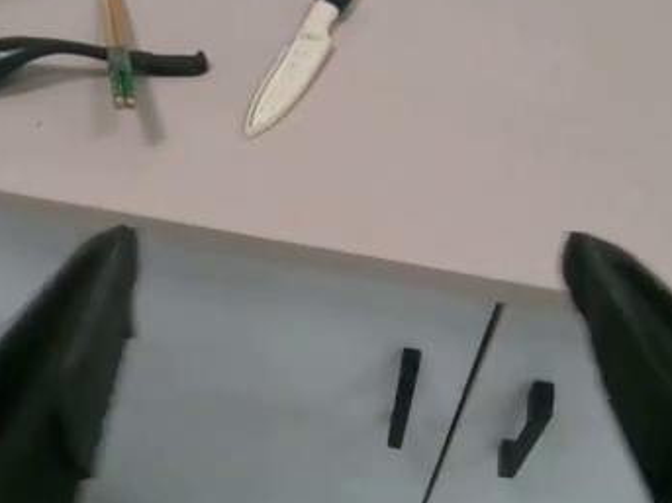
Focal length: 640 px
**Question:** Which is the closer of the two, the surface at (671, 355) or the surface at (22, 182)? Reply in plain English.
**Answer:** The nearer one is the surface at (671, 355).

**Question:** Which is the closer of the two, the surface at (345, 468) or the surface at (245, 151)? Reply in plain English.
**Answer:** The nearer one is the surface at (245, 151).

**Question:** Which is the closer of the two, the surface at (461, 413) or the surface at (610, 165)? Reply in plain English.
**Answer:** The nearer one is the surface at (610, 165).

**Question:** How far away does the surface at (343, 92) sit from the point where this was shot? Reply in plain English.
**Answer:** It's roughly 422 mm from the lens.

